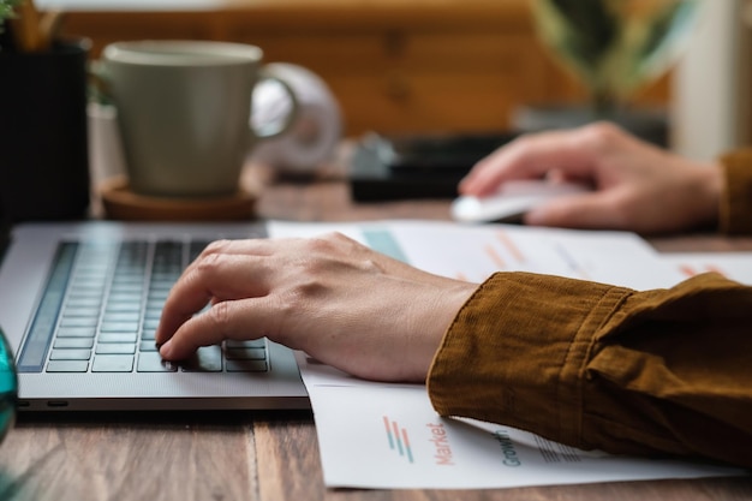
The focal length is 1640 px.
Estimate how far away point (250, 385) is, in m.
0.780
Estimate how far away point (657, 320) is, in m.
0.759
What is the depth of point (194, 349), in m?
0.801
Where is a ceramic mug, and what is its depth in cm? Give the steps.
Pixel: (188, 112)
Edge pixels: (99, 66), (252, 145)
Size in the image = sqrt((252 - 99)^2 + (145 - 66)^2) = 172 px
Real size: about 11.3 cm
Depth = focal length * real size / size in the image = 1640 * 11.3 / 172 = 107.7 cm
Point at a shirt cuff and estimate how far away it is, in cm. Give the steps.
Pixel: (521, 352)
Edge pixels: (442, 415), (608, 285)
Size in the image = sqrt((608 - 442)^2 + (415 - 285)^2) = 211 px
Real size: about 9.7 cm
Depth = focal length * real size / size in the image = 1640 * 9.7 / 211 = 75.4 cm
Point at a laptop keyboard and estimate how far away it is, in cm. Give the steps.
Pixel: (119, 312)
Edge pixels: (40, 303), (266, 341)
Size in the image = sqrt((266 - 40)^2 + (341 - 303)^2) = 229 px
Real size: about 12.1 cm
Depth = focal length * real size / size in the image = 1640 * 12.1 / 229 = 86.7 cm
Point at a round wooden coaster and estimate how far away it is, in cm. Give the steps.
Pixel: (172, 207)
Edge pixels: (102, 202), (252, 210)
Size in the image = sqrt((252 - 102)^2 + (210 - 202)^2) = 150 px
Real size: about 9.9 cm
Depth = focal length * real size / size in the image = 1640 * 9.9 / 150 = 108.2 cm
